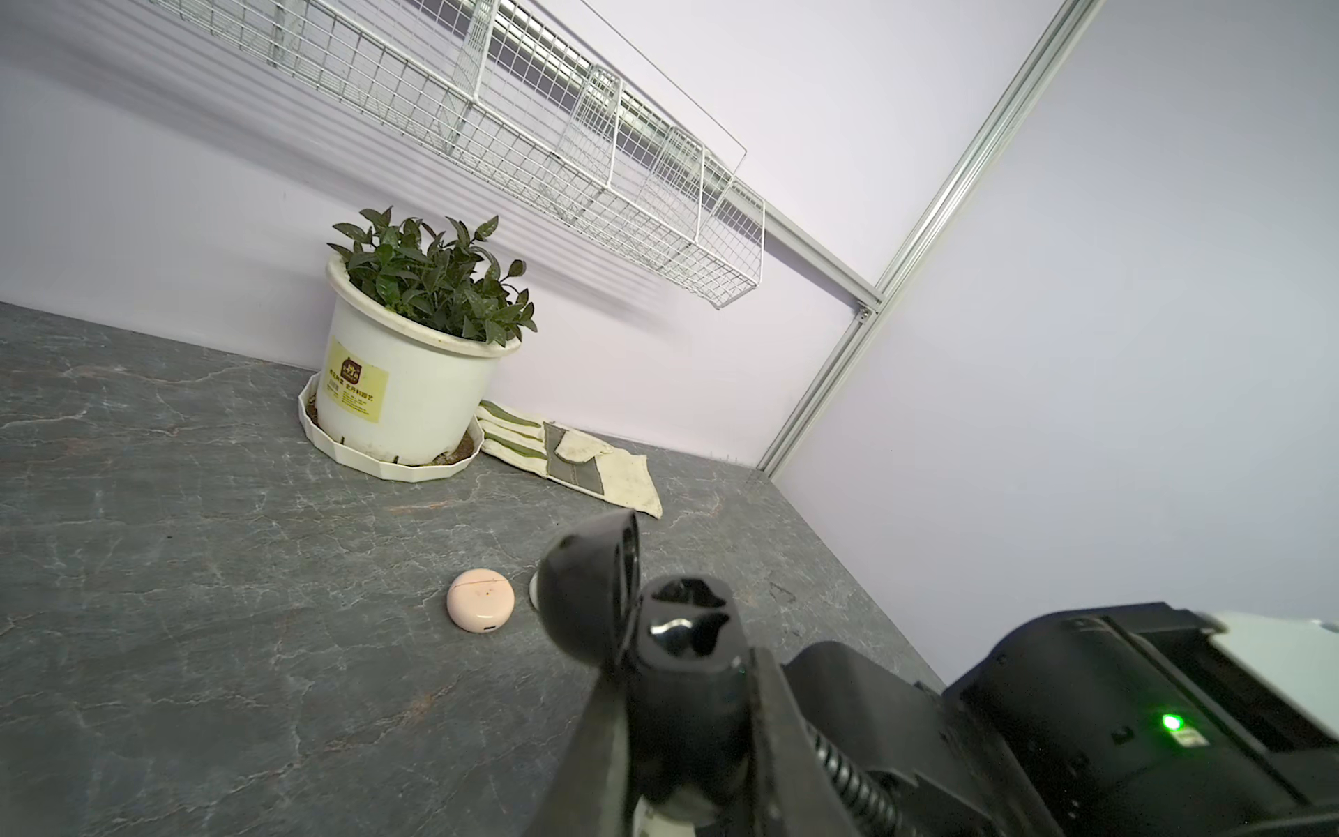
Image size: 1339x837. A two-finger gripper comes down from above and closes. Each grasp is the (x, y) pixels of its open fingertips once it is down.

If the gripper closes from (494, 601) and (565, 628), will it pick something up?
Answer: No

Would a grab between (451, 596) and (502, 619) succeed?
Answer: No

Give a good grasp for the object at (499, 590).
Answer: [[433, 589], [519, 626]]

